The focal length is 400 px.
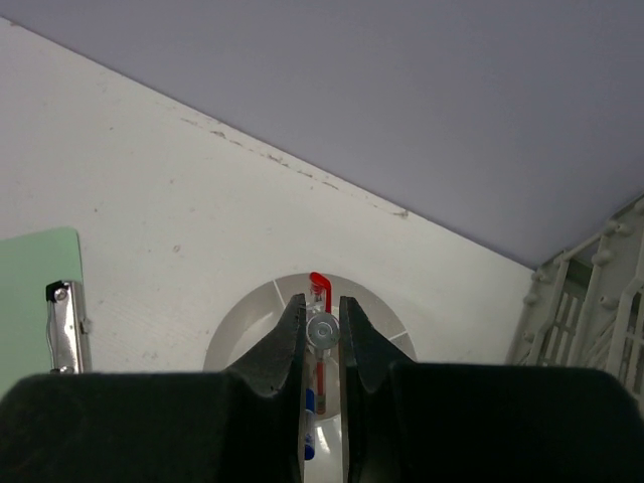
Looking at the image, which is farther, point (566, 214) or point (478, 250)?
point (478, 250)

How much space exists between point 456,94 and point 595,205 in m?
0.15

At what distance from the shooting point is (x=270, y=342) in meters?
0.10

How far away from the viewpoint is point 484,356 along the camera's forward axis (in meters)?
0.37

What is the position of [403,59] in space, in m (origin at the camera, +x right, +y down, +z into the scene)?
(0.057, -0.138, 0.293)

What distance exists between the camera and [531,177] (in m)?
0.33

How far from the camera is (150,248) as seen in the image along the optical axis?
39.3cm

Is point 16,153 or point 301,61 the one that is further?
point 16,153

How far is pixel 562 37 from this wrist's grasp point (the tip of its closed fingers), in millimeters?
221

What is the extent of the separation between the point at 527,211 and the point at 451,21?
18.5cm

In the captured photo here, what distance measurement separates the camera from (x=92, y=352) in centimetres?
34.5

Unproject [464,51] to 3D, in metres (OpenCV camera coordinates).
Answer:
(0.094, -0.131, 0.267)

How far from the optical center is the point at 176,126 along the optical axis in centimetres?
46.1

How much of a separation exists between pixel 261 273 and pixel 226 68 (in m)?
0.21

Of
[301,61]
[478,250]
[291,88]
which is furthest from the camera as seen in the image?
[478,250]

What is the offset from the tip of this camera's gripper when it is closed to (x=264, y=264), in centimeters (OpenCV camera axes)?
(-6.1, -0.4, 24.7)

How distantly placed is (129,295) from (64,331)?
6.0 centimetres

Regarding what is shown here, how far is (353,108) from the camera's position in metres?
0.35

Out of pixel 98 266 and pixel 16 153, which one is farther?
pixel 16 153

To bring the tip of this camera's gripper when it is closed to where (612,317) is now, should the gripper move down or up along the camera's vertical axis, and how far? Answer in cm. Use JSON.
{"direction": "down", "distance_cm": 2.4}

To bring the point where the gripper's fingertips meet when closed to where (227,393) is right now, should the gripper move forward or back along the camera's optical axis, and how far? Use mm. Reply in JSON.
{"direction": "back", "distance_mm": 109}

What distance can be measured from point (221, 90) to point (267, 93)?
0.204ft

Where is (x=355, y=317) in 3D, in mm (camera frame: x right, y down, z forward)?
(9, 22, 118)

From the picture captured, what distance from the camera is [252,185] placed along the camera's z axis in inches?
17.08

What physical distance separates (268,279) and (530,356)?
24.5 cm

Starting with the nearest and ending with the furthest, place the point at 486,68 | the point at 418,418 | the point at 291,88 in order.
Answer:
the point at 418,418 → the point at 486,68 → the point at 291,88

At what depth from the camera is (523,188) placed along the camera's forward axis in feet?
1.11
